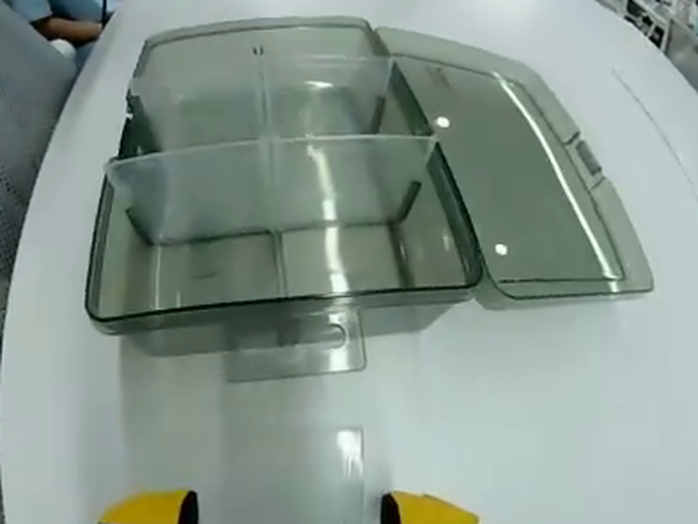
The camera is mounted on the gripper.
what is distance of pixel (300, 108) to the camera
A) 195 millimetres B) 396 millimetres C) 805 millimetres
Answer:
A
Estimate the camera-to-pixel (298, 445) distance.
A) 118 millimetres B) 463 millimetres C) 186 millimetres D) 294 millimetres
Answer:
A
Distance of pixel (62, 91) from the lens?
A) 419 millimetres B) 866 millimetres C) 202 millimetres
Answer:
C
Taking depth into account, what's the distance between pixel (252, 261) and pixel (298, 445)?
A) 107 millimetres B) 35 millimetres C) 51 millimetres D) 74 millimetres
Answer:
D
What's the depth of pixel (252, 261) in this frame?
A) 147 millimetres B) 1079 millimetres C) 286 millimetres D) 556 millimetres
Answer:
A
